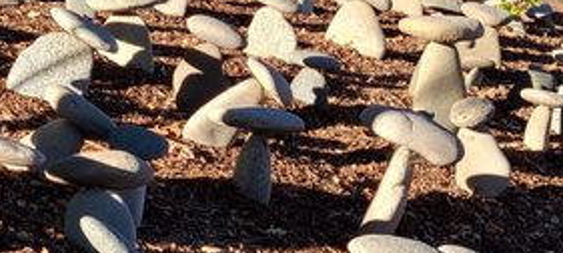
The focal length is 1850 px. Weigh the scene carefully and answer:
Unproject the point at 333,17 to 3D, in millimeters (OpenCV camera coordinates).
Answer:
(291, -610, 10377)

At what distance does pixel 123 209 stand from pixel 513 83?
3991mm

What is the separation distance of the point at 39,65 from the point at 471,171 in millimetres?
1965

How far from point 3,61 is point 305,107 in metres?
1.42

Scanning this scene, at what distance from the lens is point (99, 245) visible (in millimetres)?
5717

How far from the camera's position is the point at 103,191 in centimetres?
642

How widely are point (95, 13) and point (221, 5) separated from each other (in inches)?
42.2

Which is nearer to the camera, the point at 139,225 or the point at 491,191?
the point at 139,225

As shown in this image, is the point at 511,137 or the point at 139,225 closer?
the point at 139,225

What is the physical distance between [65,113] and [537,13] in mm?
5319

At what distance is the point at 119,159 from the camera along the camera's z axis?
20.8 ft

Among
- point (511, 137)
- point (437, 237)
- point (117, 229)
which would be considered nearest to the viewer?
point (117, 229)

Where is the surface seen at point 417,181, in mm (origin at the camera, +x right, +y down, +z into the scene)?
(606, 245, 8249)

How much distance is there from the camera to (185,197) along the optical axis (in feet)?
24.1

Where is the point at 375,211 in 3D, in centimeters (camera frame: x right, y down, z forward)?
(38, 34, 747)

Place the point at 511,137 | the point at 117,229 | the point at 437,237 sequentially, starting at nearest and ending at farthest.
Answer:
1. the point at 117,229
2. the point at 437,237
3. the point at 511,137

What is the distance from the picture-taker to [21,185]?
6909 mm

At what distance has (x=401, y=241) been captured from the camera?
6211mm

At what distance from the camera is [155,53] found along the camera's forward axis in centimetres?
884

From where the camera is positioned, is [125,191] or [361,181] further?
[361,181]

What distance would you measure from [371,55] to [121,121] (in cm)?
214

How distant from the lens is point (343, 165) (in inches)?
321

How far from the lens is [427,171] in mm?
8398
